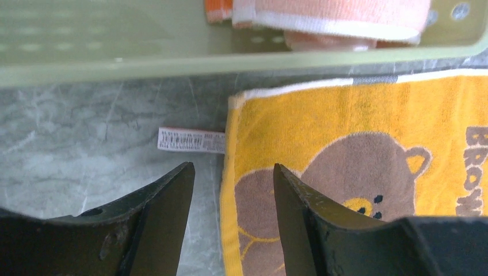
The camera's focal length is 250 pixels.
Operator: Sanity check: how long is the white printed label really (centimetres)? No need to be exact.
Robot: 5 cm
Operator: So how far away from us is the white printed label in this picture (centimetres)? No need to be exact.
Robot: 18 cm
